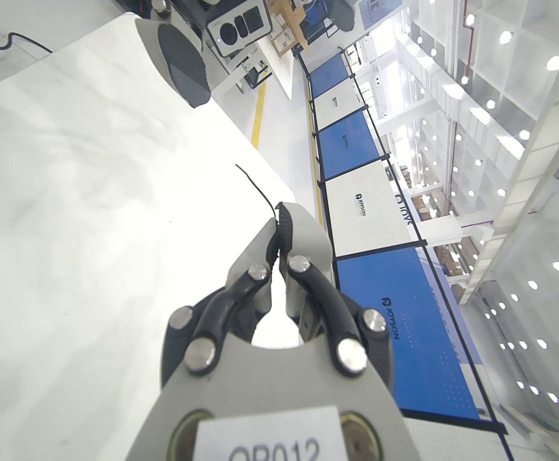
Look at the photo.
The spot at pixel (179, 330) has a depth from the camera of 0.2 feet.
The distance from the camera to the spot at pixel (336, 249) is 8.2 feet.
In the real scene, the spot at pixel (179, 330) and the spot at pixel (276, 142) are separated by 7.4 feet, point to point.
